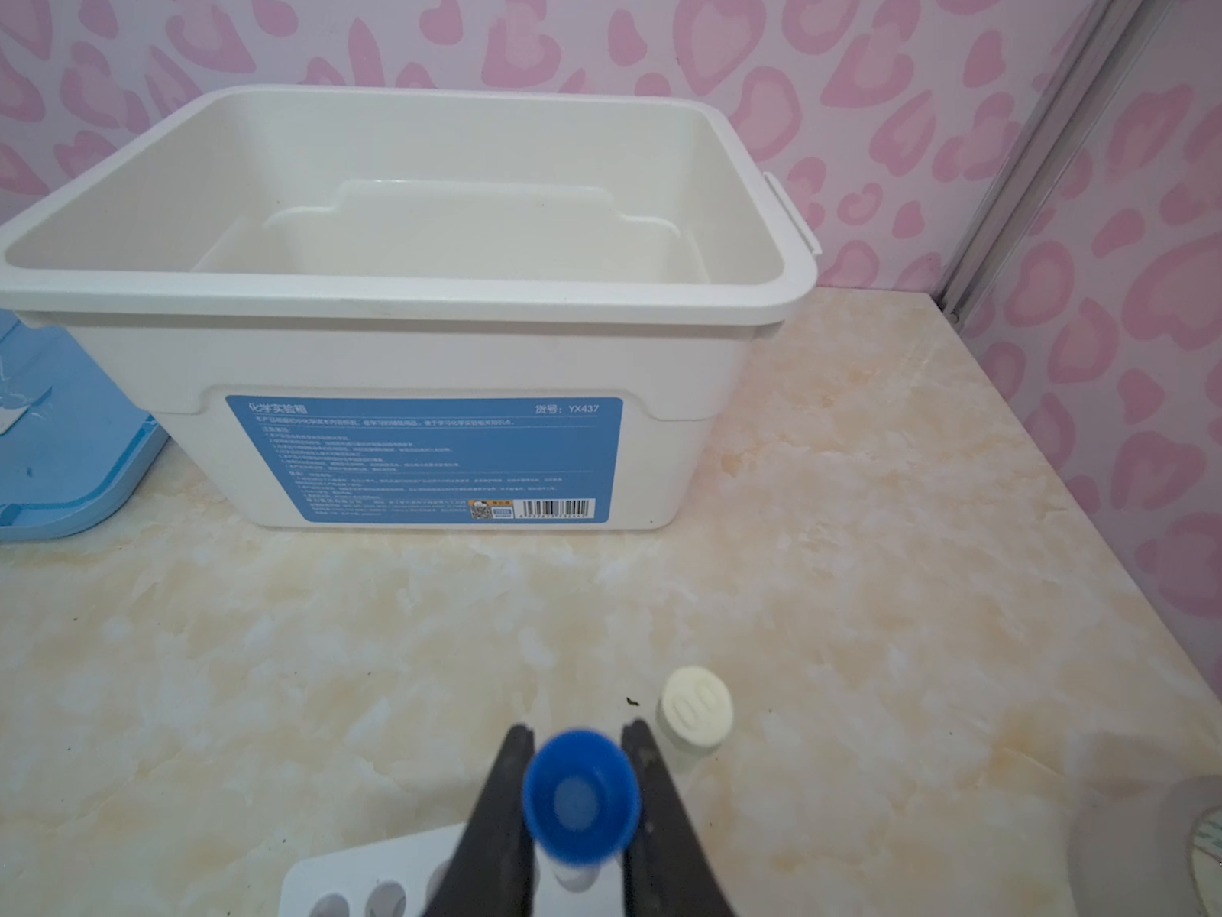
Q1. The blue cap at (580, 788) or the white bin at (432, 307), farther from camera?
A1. white bin

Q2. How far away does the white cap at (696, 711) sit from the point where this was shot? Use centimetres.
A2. 10.4

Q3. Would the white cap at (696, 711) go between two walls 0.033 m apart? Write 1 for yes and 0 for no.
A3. 1

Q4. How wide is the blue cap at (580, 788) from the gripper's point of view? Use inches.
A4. 0.6

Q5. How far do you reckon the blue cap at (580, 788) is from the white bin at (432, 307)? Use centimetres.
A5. 15.3

